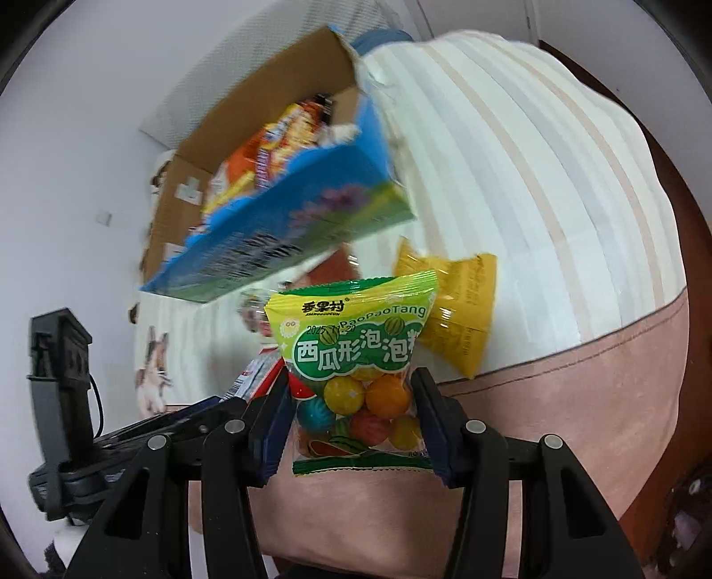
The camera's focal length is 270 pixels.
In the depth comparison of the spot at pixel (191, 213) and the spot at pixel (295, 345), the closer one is the spot at pixel (295, 345).
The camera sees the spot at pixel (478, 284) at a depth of 17.8 centimetres.
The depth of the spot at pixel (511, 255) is 17.9 centimetres.
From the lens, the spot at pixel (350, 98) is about 28.1 centimetres away.
